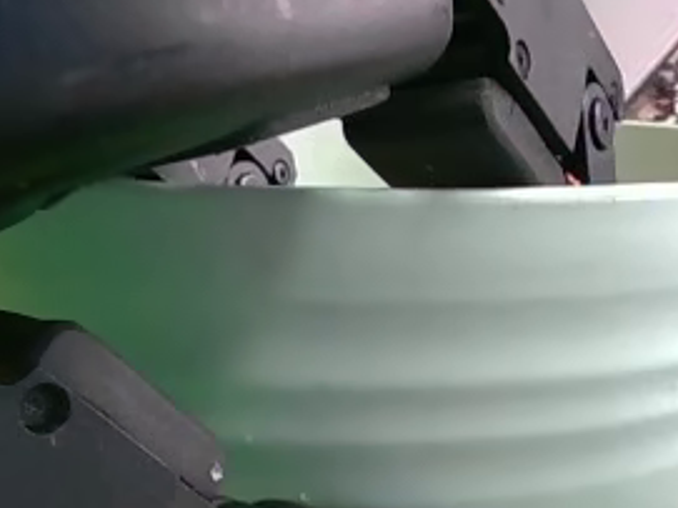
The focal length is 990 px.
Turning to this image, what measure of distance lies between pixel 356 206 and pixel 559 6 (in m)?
0.04

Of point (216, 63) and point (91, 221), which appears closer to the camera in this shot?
point (216, 63)

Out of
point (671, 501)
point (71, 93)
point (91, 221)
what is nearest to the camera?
point (71, 93)

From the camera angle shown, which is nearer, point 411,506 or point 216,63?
point 216,63

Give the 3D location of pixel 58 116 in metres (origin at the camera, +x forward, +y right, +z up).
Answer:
(0.082, -0.022, 0.011)

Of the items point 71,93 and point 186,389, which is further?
point 186,389

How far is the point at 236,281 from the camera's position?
14.2cm

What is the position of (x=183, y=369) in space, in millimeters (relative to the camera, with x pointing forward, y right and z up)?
(148, -22, -17)

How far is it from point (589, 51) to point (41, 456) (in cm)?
10.4

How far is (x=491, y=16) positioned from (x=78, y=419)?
71mm

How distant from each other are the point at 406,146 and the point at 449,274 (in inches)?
0.76

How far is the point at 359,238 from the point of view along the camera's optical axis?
0.14m

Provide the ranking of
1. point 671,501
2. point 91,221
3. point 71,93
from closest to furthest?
point 71,93
point 91,221
point 671,501

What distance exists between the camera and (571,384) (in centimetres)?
14.9

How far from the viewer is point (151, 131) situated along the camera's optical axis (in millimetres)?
89

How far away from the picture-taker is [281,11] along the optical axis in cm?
9.2

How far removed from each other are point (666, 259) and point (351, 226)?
50 millimetres

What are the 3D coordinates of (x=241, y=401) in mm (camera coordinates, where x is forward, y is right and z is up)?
(149, -14, -22)

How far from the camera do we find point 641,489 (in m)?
0.16

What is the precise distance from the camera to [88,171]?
0.294ft

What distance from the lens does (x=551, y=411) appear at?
150 mm

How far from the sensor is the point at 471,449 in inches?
5.93
